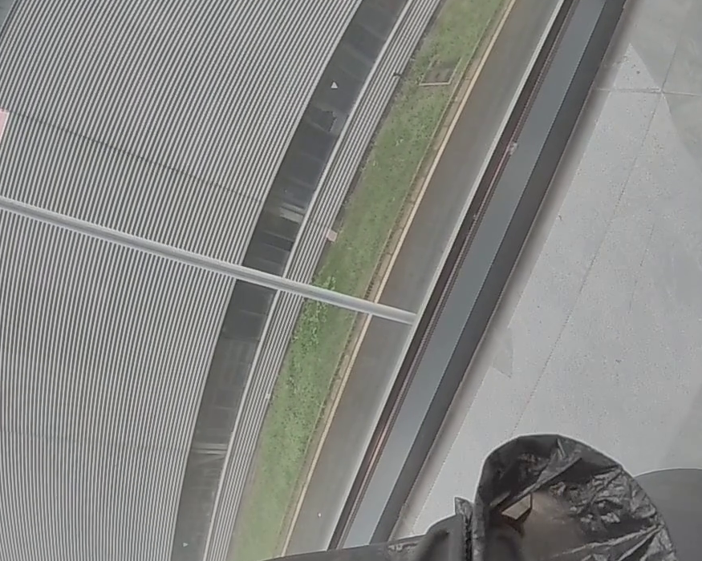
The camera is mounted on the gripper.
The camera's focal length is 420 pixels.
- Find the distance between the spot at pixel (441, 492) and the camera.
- 59.2 centimeters
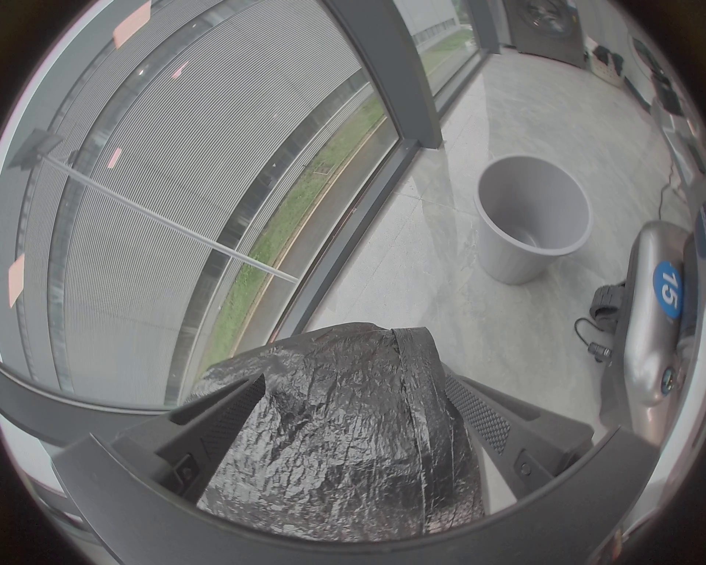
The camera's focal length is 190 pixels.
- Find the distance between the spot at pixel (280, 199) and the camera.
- 48.7 centimeters
